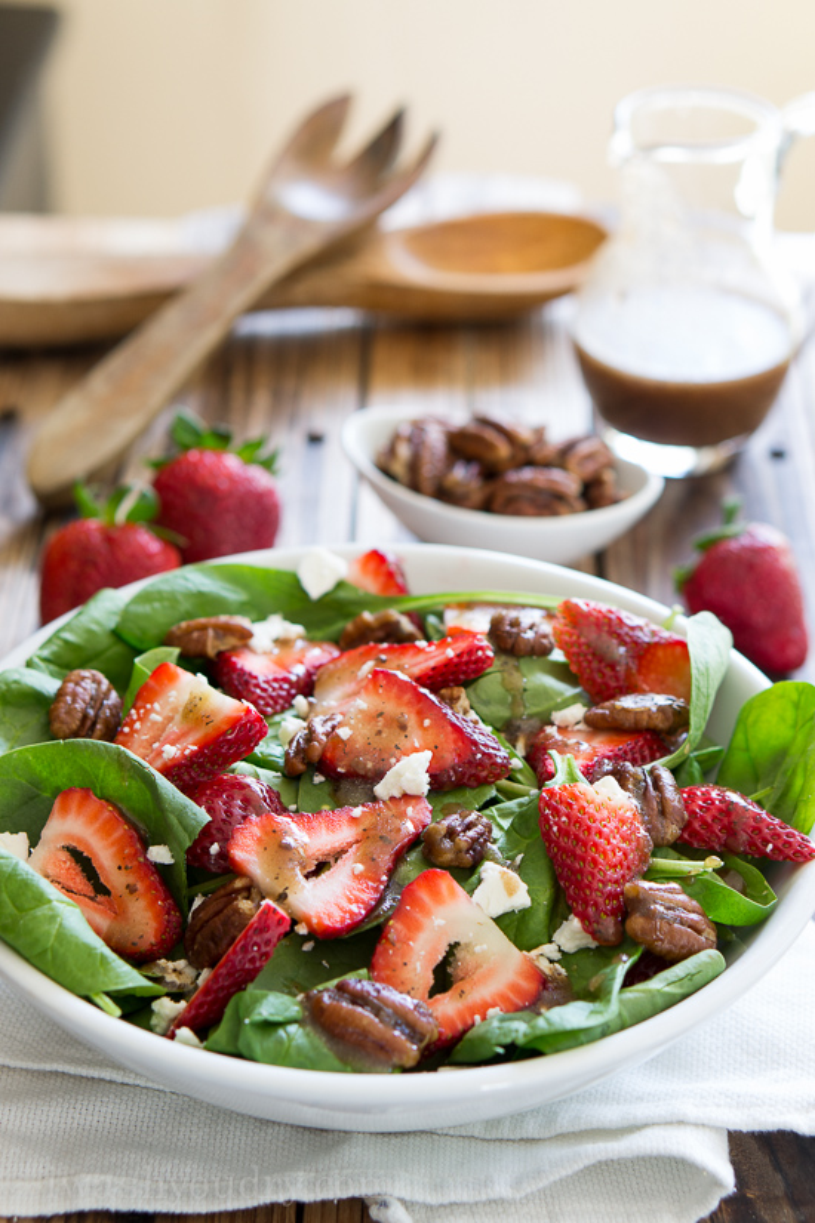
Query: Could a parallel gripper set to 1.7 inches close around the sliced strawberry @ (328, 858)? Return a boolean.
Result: true
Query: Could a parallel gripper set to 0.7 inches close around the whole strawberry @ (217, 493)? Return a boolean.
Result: false
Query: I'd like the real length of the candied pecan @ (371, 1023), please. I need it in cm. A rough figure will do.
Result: Approximately 3 centimeters.
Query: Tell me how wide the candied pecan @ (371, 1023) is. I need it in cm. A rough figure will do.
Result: I'd say 2 centimeters.
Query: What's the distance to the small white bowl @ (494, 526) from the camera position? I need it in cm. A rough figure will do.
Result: That's 61 centimeters.
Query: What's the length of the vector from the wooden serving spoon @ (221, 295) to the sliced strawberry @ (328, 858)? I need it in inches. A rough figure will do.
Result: About 12 inches, straight-line.
